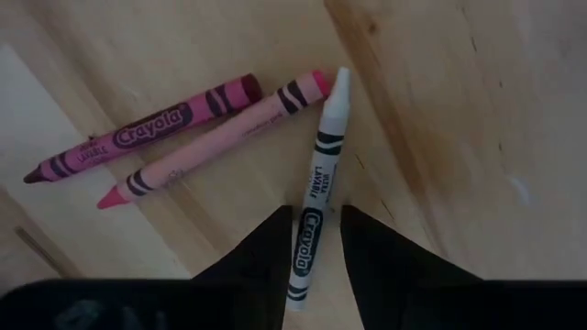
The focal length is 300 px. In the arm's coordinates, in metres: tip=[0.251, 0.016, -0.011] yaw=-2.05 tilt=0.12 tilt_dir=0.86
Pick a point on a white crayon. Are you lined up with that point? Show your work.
White crayon: at (314, 187)
Where the gripper would land: (323, 219)
Offset right in the picture ≈ -0.003 m
Offset up in the picture ≈ 0.015 m
Picture right, in the arm's axes = (cos(yaw), sin(yaw)) = (cos(-2.05), sin(-2.05)) = (-0.461, -0.887)
Picture up, in the arm's axes = (-sin(yaw), cos(yaw)) = (0.887, -0.461)
Move = offset right * picture right + offset up * picture up = -0.003 * (-0.461, -0.887) + 0.015 * (0.887, -0.461) = (0.015, -0.004) m
Goal = tip + move = (0.251, 0.016) + (0.015, -0.004) = (0.266, 0.012) m
Distance to move = sqrt(0.015^2 + (-0.004)^2) = 0.016 m
Lined up (within 0.02 m)? 0.016 < 0.02, so yes
